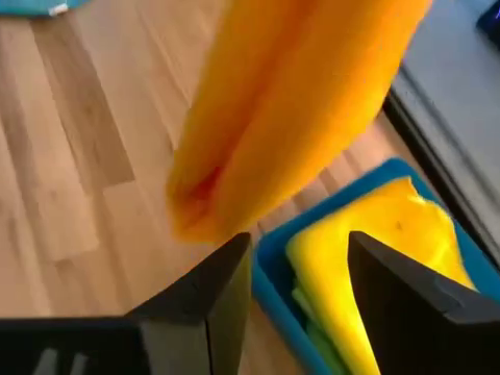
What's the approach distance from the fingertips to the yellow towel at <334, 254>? Approximately 0.137 metres.
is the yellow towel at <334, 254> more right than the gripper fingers Yep.
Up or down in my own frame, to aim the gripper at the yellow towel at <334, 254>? Down.
